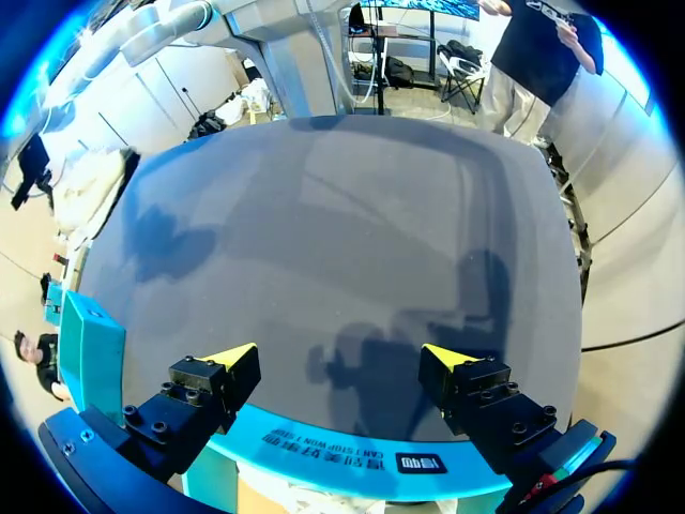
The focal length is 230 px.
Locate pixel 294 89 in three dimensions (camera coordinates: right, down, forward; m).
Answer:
(-0.171, -0.648, 0.654)

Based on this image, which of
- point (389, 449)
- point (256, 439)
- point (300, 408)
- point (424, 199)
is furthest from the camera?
point (424, 199)

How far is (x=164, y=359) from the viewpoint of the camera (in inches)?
12.74

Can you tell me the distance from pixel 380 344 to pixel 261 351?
17.7 cm

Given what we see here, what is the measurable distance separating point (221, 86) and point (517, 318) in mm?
3249

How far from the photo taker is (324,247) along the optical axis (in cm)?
35.7

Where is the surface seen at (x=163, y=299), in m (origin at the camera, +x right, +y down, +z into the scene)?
(-0.381, 0.079, 0.372)

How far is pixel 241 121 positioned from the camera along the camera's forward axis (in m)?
1.932

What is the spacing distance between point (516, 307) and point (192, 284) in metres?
0.577

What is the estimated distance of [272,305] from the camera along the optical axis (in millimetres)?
334

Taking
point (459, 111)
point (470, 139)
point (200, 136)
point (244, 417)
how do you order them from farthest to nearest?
1. point (200, 136)
2. point (459, 111)
3. point (470, 139)
4. point (244, 417)

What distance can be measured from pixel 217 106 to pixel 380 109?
2.145 meters

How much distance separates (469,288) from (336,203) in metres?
0.259

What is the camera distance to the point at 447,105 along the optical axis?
5.150 ft

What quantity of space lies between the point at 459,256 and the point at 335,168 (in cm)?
27.9

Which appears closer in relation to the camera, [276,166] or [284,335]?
[284,335]

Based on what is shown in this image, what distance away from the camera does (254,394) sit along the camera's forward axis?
0.939 feet

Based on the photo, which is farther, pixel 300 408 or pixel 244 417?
pixel 300 408

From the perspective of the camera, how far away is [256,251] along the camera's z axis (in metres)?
0.374

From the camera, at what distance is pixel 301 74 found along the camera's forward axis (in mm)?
589

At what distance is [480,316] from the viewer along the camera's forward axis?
0.282 m

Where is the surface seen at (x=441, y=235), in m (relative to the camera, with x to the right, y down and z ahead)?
(0.162, -0.044, 0.336)
